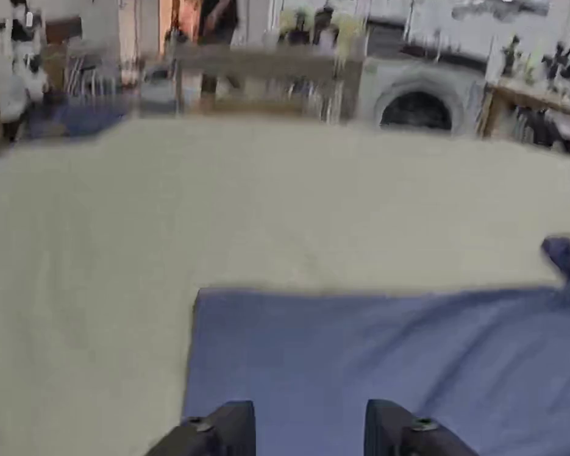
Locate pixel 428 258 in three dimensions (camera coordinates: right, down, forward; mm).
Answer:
(181, 37, 413)

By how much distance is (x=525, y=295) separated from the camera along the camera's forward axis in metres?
0.344

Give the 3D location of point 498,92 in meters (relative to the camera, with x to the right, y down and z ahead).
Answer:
(0.995, -0.658, 1.362)

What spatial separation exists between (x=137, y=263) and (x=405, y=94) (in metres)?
1.393

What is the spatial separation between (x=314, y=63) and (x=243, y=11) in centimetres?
490.5

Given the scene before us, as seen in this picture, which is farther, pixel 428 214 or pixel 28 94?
pixel 28 94

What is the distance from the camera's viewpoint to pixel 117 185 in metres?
0.552

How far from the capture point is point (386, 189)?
58.9cm

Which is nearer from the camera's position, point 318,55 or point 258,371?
point 258,371

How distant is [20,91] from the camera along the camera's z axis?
273.6 cm

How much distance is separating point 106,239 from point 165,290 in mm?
139

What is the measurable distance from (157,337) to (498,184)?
2.401ft

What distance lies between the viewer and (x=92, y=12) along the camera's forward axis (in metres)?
4.477

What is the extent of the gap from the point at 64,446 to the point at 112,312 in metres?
0.143

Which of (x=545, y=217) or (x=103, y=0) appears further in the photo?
(x=103, y=0)

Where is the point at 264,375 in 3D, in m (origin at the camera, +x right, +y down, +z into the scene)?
(-0.017, 0.118, 0.263)

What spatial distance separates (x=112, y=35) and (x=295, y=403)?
6.247 meters

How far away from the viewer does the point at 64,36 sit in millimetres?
3887

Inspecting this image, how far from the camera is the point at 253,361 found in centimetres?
27.5

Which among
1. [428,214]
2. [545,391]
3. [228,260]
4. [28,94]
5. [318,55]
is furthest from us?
[28,94]

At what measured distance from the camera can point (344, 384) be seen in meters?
0.256

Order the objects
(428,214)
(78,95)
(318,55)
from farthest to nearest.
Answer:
(78,95) > (318,55) > (428,214)

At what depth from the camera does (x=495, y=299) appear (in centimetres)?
33.8
